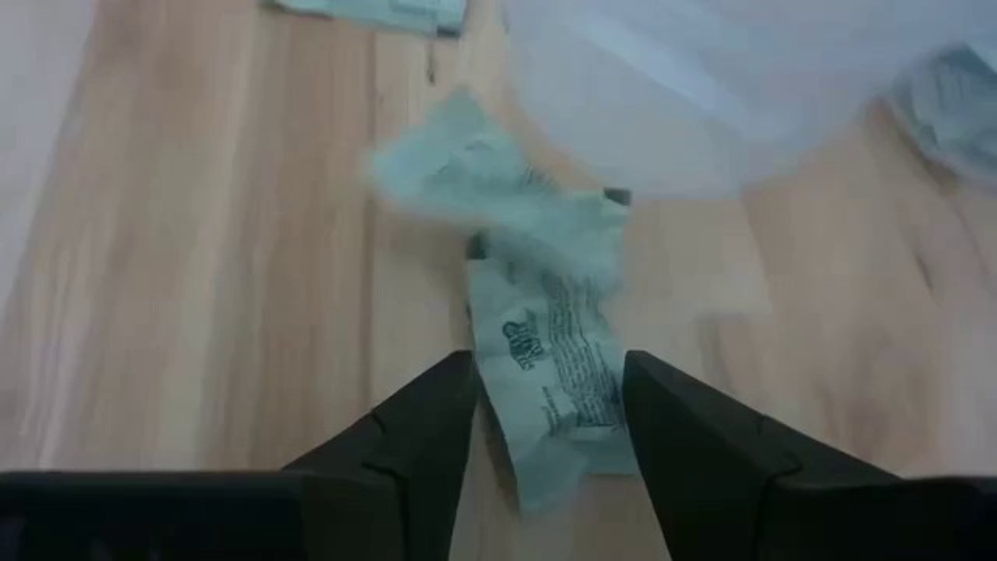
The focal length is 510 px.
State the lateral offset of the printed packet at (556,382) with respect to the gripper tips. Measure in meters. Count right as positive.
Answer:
0.002
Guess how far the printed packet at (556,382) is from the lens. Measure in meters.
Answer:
0.110
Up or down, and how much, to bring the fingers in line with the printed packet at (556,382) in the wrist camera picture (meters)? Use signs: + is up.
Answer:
-0.003
